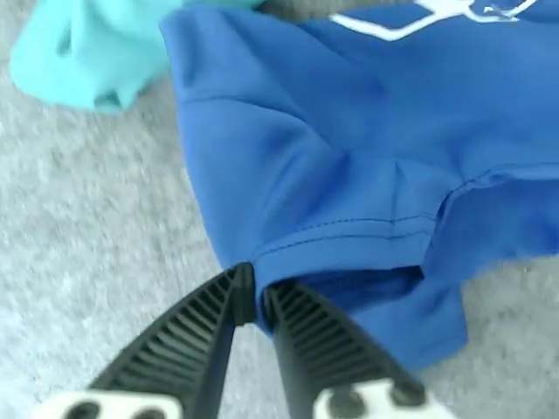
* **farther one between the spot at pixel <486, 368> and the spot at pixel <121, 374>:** the spot at pixel <486, 368>
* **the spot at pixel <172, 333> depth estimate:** 3.8 inches
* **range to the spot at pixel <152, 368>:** 3.3 inches
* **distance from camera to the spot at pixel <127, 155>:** 9.7 inches
